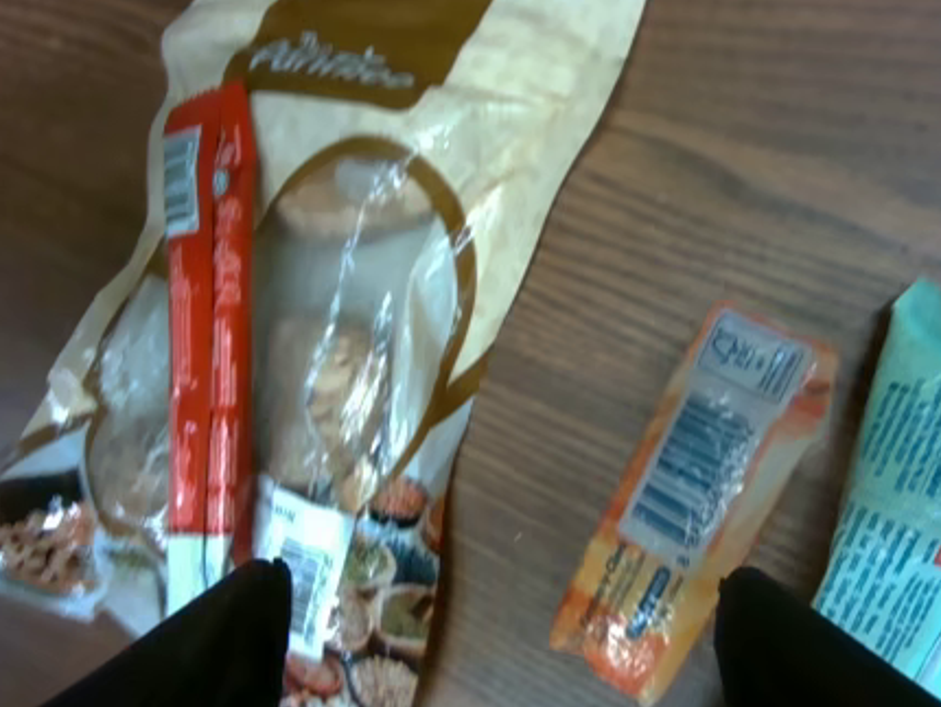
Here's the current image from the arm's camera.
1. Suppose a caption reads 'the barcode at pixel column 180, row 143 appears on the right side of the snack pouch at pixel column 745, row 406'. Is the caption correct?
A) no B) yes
A)
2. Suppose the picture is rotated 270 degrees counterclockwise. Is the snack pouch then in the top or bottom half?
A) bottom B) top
A)
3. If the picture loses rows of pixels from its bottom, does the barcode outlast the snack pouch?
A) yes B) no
A)
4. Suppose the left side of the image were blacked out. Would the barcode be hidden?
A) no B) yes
B)
